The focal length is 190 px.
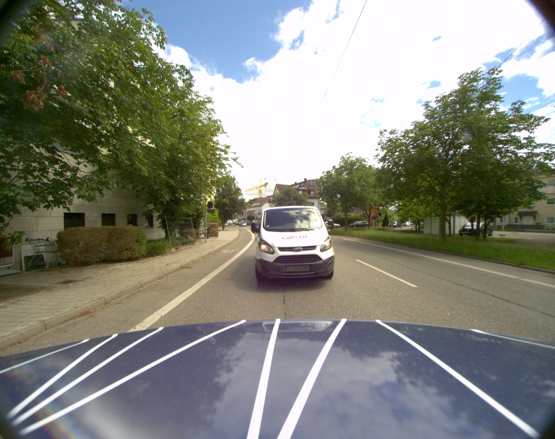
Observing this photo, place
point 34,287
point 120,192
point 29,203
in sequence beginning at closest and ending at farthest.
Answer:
point 29,203, point 34,287, point 120,192

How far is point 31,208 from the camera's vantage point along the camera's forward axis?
12.4 feet

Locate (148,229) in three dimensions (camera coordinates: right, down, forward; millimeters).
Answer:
(-8478, 510, 12716)

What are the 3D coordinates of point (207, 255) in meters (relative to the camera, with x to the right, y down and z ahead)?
(-3.67, 1.73, 10.10)

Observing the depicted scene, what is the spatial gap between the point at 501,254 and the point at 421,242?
4896mm

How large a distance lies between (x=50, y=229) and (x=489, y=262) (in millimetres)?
16553

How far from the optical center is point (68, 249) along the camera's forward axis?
6633mm

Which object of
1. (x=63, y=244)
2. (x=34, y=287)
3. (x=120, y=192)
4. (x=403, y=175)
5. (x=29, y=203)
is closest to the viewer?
(x=29, y=203)

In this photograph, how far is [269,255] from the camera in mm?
4544

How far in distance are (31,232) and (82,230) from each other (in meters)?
1.70

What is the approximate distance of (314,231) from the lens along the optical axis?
5167mm

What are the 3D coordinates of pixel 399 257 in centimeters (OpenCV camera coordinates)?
(543, 160, 874)

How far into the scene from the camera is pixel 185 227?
1674 centimetres

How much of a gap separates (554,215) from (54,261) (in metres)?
53.8

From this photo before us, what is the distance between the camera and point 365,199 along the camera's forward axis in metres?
19.9

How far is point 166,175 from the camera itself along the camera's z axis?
10.2 meters

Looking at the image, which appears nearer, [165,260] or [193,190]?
[165,260]

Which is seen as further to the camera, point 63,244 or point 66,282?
point 63,244

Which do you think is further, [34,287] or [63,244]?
[63,244]

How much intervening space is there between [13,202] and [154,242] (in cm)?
821

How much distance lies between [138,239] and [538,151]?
57.5 ft

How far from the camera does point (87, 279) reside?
20.2ft

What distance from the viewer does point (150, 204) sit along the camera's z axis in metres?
10.9
